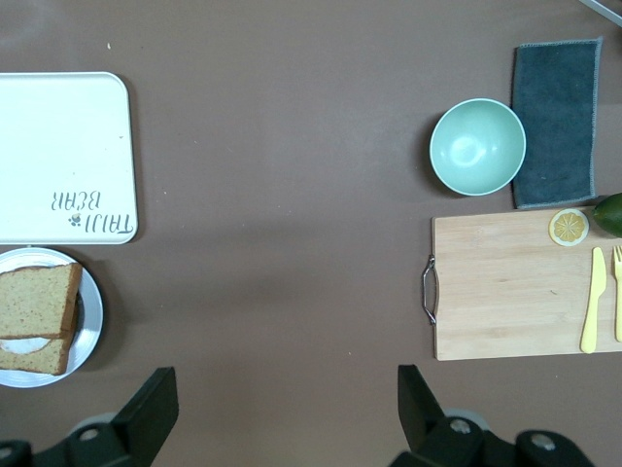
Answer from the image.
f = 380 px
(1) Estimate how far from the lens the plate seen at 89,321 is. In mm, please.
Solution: 613 millimetres
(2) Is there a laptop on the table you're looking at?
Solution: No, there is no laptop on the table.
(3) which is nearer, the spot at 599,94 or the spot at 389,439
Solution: The spot at 599,94
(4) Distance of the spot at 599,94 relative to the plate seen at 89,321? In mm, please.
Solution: 868 millimetres
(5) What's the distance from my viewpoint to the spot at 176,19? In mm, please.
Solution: 562 millimetres
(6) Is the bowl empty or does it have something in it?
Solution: The bowl is empty.
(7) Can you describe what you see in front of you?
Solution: I see a brown tabletop with bread on a plate, a white tray, a bowl, a dark blue-grey cloth, and a wooden board holding cut citrus, a green fruit and yellow cutlery, with two black gripper parts at the bottom edge.
